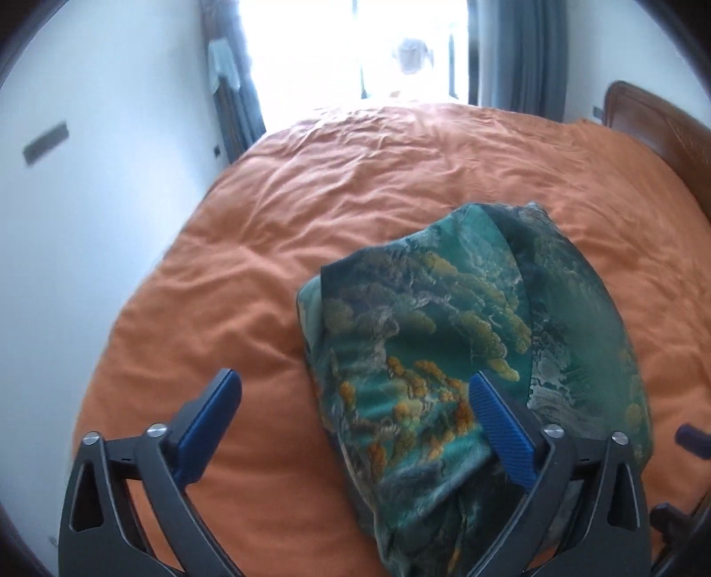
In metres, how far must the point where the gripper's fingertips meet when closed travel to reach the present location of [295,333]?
0.142

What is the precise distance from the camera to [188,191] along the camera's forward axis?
154.5cm

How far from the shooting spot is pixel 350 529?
0.459 ft

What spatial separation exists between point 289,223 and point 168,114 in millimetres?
1678

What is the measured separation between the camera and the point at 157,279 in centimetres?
35.1

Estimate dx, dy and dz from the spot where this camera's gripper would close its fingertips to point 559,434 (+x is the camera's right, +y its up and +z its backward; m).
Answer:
(0.066, -0.010, 0.071)

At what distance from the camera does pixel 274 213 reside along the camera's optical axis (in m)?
0.442

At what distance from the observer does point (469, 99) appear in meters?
1.851

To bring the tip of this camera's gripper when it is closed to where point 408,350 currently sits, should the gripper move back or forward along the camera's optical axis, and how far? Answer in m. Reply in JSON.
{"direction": "forward", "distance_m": 0.043}

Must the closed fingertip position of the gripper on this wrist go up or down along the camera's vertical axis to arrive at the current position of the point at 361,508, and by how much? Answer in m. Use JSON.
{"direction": "down", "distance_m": 0.117}

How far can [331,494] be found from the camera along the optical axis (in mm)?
160

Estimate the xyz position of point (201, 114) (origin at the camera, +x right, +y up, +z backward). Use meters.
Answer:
(-1.143, 1.366, -1.513)

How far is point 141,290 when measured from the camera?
33.8 centimetres

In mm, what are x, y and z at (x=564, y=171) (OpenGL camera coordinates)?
(620, 360, -564)

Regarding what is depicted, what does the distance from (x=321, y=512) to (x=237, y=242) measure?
39.1cm

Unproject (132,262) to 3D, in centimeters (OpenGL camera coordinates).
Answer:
(-114.9, 16.6, -108.2)

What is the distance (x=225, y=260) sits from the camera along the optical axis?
0.367m

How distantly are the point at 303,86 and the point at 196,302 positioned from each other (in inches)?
99.77

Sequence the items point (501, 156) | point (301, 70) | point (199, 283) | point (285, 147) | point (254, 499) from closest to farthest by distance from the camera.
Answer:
1. point (254, 499)
2. point (199, 283)
3. point (501, 156)
4. point (285, 147)
5. point (301, 70)

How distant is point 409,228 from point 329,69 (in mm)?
2397

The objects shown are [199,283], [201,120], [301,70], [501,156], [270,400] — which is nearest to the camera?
[270,400]

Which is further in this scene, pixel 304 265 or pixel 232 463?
pixel 304 265

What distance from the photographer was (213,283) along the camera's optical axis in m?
0.320

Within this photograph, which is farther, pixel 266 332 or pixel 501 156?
pixel 501 156

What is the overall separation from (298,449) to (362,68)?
2.636 m

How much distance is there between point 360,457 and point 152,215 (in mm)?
1673

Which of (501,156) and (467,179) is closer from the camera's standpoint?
(467,179)
